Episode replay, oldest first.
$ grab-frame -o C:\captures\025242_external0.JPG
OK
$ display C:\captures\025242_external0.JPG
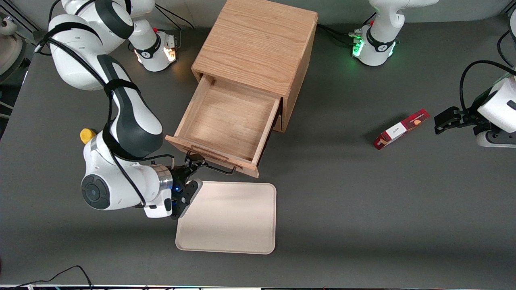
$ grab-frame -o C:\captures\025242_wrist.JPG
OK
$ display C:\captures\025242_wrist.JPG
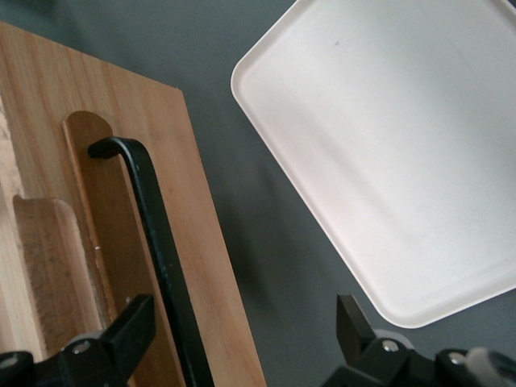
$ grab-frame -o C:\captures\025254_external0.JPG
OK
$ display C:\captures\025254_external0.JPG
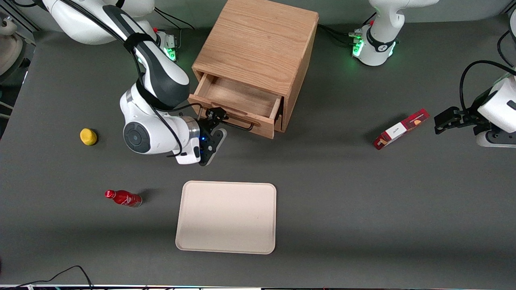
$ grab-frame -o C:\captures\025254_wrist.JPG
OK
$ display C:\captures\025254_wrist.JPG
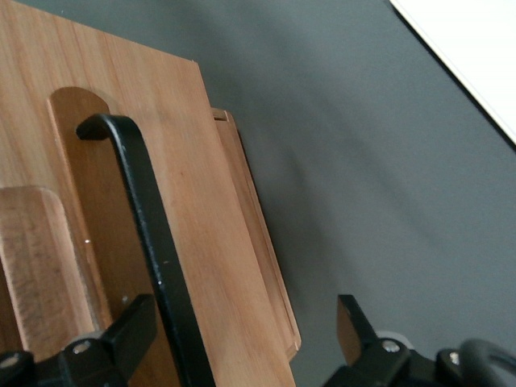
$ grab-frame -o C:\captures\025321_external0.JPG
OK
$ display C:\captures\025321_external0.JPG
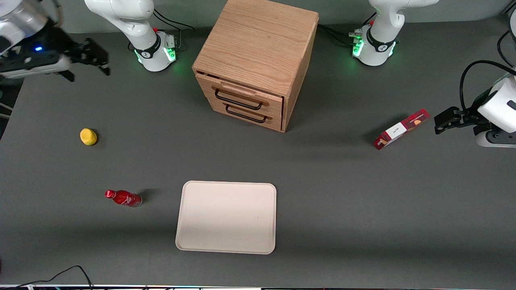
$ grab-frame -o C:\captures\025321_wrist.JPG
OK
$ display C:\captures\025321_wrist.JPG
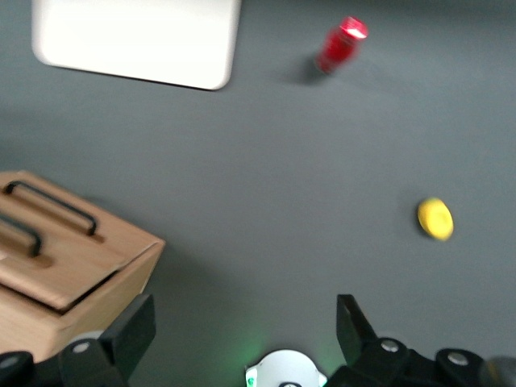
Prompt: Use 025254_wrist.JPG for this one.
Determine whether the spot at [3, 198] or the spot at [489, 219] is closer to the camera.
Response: That's the spot at [3, 198].

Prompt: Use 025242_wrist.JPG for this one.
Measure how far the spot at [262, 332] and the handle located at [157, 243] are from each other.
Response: Just about 13.0 inches.

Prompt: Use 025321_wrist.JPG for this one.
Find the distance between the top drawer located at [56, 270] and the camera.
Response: Roughly 15.1 inches from the viewpoint.

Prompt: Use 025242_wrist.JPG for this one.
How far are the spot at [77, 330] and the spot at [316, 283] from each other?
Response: About 11.6 inches apart.

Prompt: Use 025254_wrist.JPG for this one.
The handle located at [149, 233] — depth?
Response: Depth: 5.2 inches.

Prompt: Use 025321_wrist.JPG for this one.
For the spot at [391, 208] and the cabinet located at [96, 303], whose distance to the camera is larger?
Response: The spot at [391, 208].

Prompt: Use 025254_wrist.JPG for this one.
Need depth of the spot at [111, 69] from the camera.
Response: Maybe 7.5 inches.

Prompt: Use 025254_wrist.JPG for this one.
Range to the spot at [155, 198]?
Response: About 5.5 inches from the camera.

